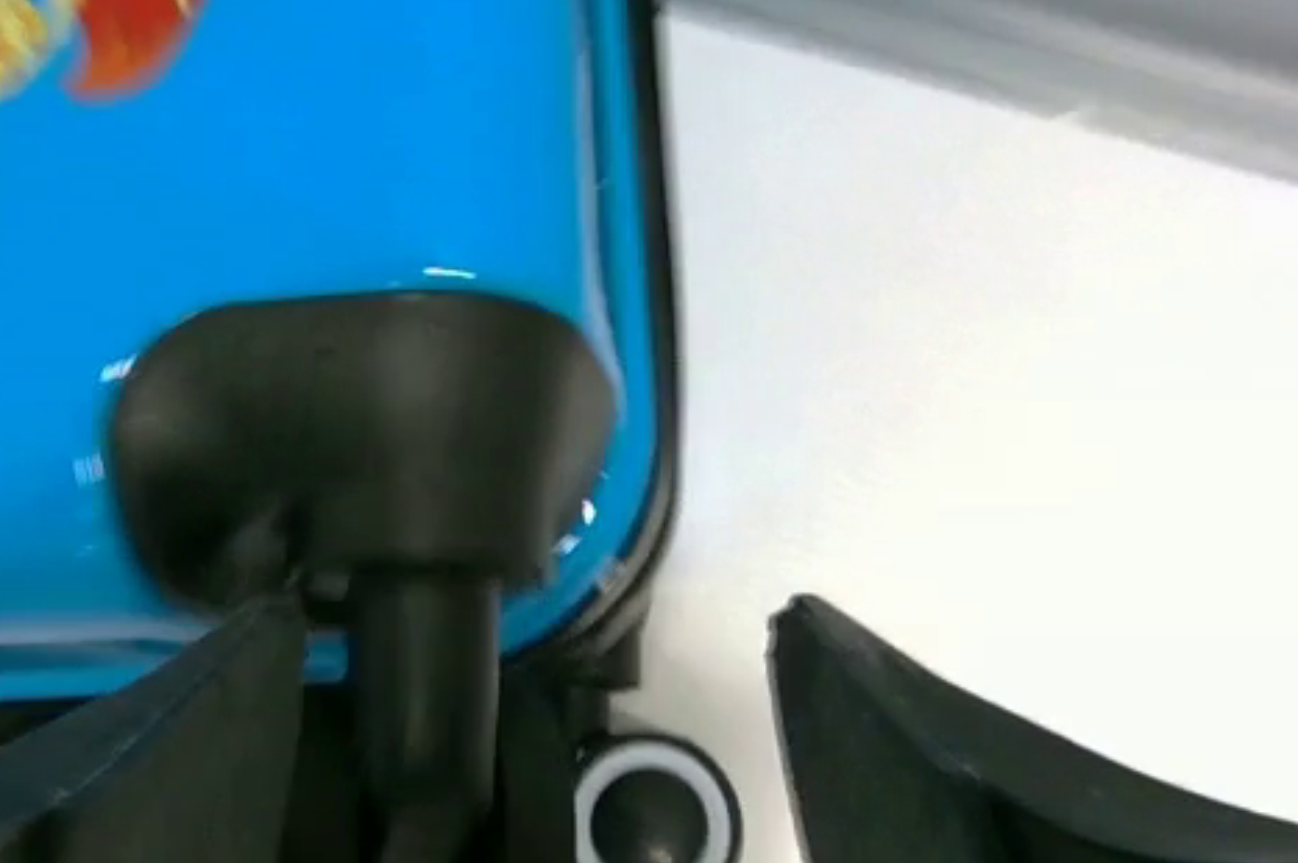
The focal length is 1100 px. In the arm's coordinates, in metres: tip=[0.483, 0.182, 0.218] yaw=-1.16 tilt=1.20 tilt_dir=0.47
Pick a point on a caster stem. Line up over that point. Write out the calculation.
Caster stem: pixel (413, 669)
Where the gripper would land: (646, 744)
Gap right in the image ≈ -0.020 m
Gap up in the image ≈ -0.004 m
Image right, in the arm's axes = (cos(yaw), sin(yaw)) = (cos(-1.16), sin(-1.16)) = (0.399, -0.917)
Image up, in the arm's axes = (-sin(yaw), cos(yaw)) = (0.917, 0.399)
Move = gap right × image right + gap up × image up = -0.020 × (0.399, -0.917) + (-0.004) × (0.917, 0.399) = (-0.012, 0.017) m
New position = tip + move = (0.483, 0.182) + (-0.012, 0.017) = (0.471, 0.199) m
Length of the move = √((-0.012)² + 0.017²) = 0.021 m
Already lined up (within 0.02 m)? 0.021 ≥ 0.02, so no
